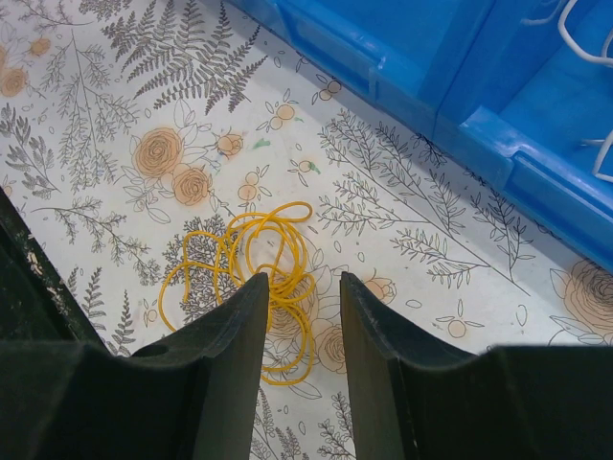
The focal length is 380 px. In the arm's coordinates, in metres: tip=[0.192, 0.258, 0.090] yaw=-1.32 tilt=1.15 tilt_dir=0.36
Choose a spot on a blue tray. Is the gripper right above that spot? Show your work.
Blue tray: pixel (488, 81)
Where the gripper would land: (335, 300)
Error right in the picture ≈ 0.078 m
Error up in the picture ≈ 0.082 m
Picture right, in the arm's axes = (cos(yaw), sin(yaw)) = (cos(-1.32), sin(-1.32)) = (0.248, -0.969)
Picture up, in the arm's axes = (-sin(yaw), cos(yaw)) = (0.969, 0.248)
Move = error right * picture right + error up * picture up = 0.078 * (0.248, -0.969) + 0.082 * (0.969, 0.248) = (0.099, -0.055) m
Target = tip + move = (0.192, 0.258) + (0.099, -0.055) = (0.291, 0.203) m
Length of the move = sqrt(0.099^2 + (-0.055)^2) = 0.113 m
Lined up (within 0.02 m)? 0.113 >= 0.02, so no
